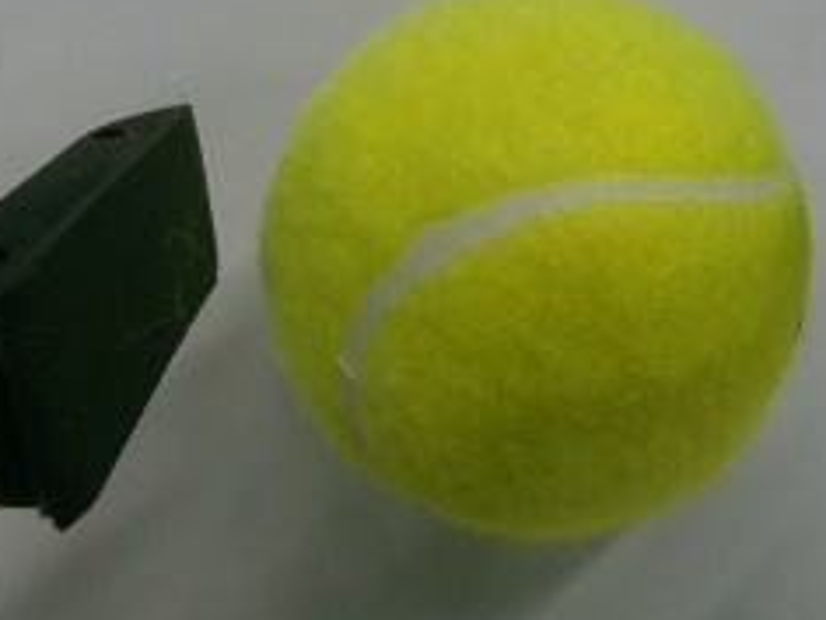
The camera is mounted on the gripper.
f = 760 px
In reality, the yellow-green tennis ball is 2.2 inches wide.
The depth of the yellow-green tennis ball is 2.6 inches.
